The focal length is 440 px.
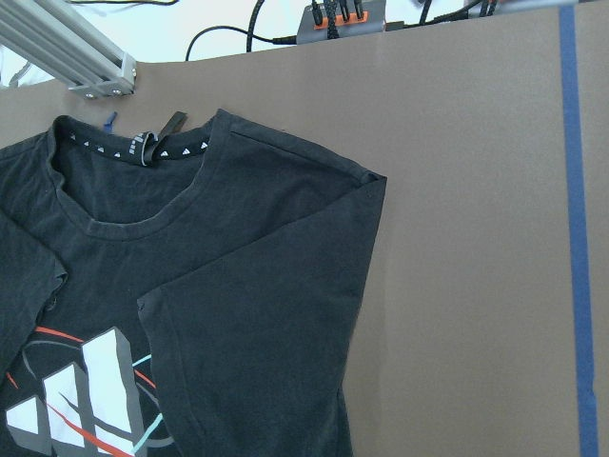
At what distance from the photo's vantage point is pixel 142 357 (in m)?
0.367

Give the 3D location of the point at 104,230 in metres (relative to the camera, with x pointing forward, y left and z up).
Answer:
(0.405, 0.185, -0.003)

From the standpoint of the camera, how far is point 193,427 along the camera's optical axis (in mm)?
333

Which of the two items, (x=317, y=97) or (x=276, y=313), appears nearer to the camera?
(x=276, y=313)

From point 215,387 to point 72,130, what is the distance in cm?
29.6

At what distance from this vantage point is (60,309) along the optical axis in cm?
40.4

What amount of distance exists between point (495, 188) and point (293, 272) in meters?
0.160

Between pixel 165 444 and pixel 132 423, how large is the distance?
0.035 metres

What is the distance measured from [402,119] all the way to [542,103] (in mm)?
100

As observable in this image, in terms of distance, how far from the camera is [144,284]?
382 mm

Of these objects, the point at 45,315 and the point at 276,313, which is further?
the point at 45,315

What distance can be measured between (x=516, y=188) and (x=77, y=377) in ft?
1.271

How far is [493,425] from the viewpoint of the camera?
282mm

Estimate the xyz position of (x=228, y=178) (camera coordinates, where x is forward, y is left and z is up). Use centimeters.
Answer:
(37.8, 6.6, 4.2)

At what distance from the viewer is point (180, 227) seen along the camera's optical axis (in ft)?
1.256

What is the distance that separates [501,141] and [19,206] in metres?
0.459

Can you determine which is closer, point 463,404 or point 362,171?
point 463,404

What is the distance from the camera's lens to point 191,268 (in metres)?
0.371

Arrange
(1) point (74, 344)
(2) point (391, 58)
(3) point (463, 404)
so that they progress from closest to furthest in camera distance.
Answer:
(3) point (463, 404) < (2) point (391, 58) < (1) point (74, 344)

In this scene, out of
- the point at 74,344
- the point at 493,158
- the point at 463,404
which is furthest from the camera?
the point at 74,344

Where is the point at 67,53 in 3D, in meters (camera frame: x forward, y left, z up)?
(0.373, 0.203, 0.147)

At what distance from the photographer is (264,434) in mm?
316

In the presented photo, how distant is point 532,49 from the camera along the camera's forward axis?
32.7 cm
